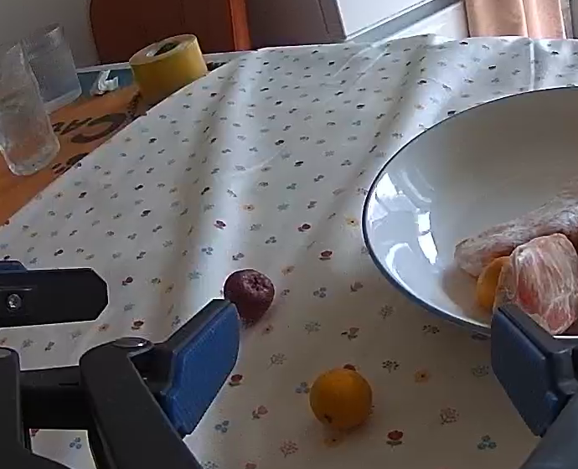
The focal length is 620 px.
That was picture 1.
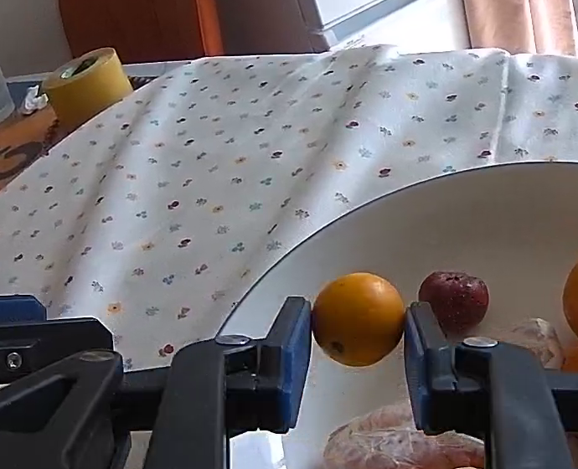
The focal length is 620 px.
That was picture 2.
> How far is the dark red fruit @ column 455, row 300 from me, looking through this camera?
It's about 220 mm away.
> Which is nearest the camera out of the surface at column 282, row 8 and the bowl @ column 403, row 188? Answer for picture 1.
Going with the bowl @ column 403, row 188.
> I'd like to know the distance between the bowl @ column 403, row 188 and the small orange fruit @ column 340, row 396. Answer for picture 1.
Straight line: 134 mm.
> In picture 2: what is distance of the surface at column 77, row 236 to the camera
I'd estimate 396 mm.
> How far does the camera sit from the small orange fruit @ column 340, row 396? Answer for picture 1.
About 248 mm from the camera.
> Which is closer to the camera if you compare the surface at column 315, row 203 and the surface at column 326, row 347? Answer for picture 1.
The surface at column 326, row 347 sits closer.
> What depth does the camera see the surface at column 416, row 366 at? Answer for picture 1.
272 mm, roughly.
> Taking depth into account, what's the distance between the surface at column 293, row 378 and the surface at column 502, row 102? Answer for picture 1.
I'd say 210 mm.
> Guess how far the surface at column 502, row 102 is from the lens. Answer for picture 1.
The surface at column 502, row 102 sits about 362 mm away.
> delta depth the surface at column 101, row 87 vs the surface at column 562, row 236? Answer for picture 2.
The gap is 318 mm.
